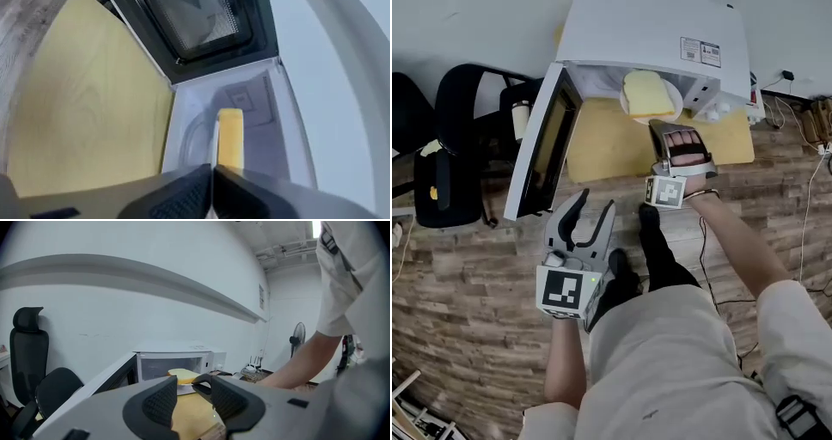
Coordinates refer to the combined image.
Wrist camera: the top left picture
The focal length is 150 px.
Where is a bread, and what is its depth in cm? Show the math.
Pixel: (230, 132)
Edges: (217, 139), (243, 139)
Span in the image = 243 − 217 = 26 px
Actual span ≈ 2.2 cm
Distance from the camera = focal length × actual span / span in the image = 150 × 2.2 / 26 = 12.7 cm
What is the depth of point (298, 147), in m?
0.18
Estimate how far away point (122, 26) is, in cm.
24.3
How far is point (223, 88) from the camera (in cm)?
37.8
